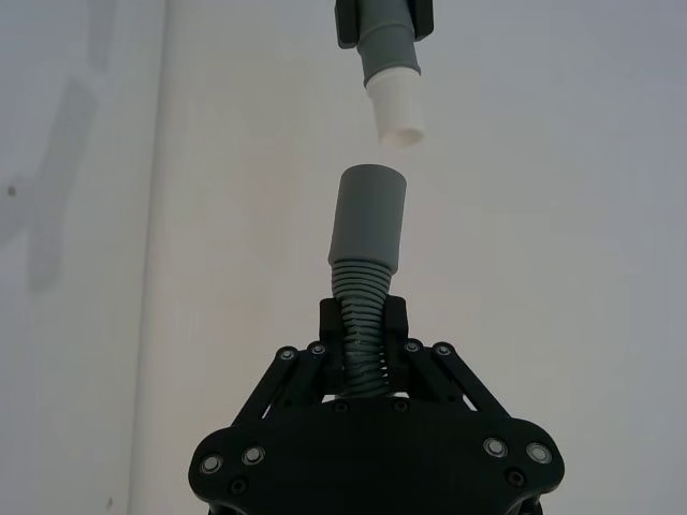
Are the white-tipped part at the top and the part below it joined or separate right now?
Separate, not joined

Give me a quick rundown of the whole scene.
A black gripper at the bottom holds a grey ribbed hose with a smooth grey end pointing up. Above it, black jaws at the top edge hold a grey piece with a white tubular tip facing down towards the hose. The background is plain and pale, with a vertical edge and some faint shadows on the left.

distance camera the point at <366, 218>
16.3 centimetres.

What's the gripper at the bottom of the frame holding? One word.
hose

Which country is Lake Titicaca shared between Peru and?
Bolivia

